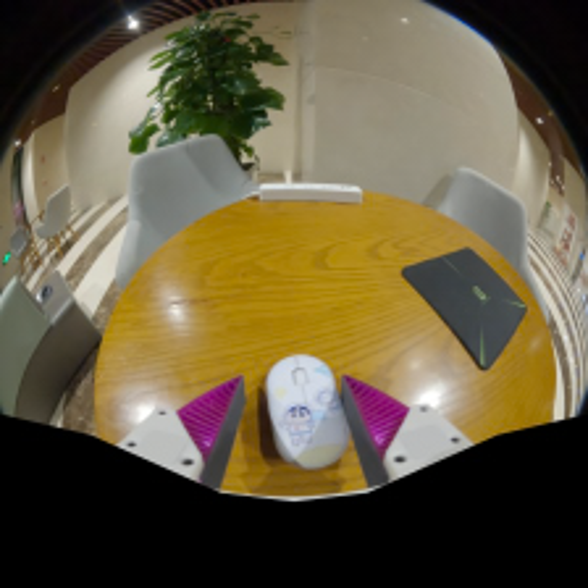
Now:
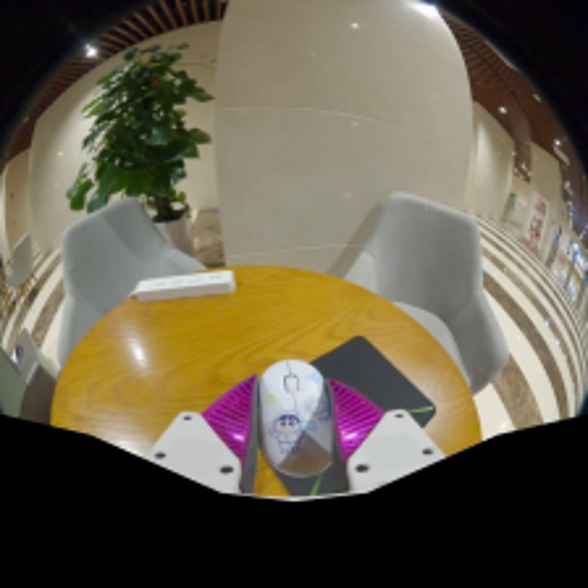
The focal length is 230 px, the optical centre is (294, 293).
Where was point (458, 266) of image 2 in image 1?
[510, 240]
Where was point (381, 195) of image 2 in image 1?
[450, 168]
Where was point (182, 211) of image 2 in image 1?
[250, 164]
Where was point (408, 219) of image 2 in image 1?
[473, 191]
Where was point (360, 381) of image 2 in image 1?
[479, 275]
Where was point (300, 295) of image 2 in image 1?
[416, 215]
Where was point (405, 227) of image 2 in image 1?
[470, 197]
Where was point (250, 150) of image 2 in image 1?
[348, 106]
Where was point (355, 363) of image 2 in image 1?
[472, 263]
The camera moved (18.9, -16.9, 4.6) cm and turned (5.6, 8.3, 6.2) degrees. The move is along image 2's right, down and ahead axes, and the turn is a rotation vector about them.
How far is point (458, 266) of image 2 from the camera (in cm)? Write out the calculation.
Same point in image 1: (510, 240)
Lens distortion: too large to triangulate
Estimated depth ~ 81.3 cm
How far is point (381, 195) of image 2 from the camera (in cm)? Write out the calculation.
Same point in image 1: (450, 168)
Lens distortion: too large to triangulate
Estimated depth ~ 94.5 cm
